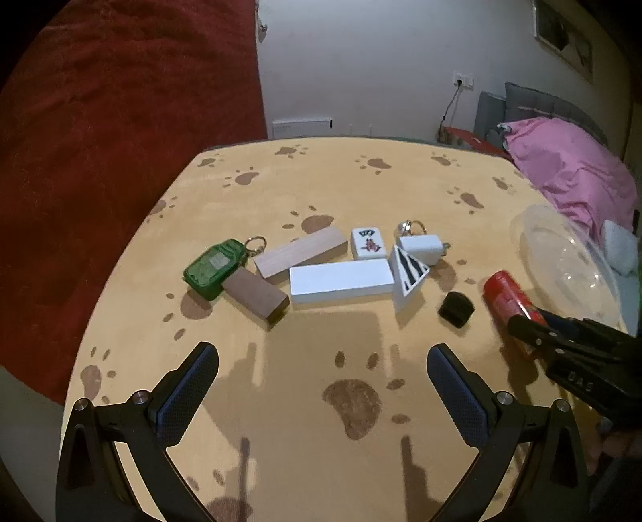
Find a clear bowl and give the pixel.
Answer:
(562, 265)

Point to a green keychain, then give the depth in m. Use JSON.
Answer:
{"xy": [215, 267], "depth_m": 0.219}

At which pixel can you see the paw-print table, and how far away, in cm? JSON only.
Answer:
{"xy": [361, 189], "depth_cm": 33.1}

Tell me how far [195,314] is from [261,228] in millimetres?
126

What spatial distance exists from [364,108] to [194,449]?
1785 mm

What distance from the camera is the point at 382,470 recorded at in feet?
0.409

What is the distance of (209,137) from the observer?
0.571 meters

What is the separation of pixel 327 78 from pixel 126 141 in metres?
1.446

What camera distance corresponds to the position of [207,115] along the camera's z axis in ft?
1.780

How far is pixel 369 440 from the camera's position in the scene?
140 mm

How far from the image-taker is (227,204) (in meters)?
0.319

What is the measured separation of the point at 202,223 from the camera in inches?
11.63

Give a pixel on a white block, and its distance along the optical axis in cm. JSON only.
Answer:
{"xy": [341, 279], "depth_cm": 21.2}

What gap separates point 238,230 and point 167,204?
171 millimetres

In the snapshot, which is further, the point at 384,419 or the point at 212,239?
the point at 212,239

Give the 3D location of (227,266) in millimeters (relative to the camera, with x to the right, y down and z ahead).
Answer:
(-88, -6, 220)

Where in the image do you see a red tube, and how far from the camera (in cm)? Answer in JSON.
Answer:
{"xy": [508, 297], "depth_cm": 17.9}

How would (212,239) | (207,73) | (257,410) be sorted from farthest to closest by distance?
(207,73), (212,239), (257,410)

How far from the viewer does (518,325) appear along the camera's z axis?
6.03 inches

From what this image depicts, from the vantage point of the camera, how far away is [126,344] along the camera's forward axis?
18.3cm

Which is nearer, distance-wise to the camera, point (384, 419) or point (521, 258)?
point (384, 419)

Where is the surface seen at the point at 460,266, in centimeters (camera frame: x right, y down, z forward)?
(14.9, -0.7, 23.9)
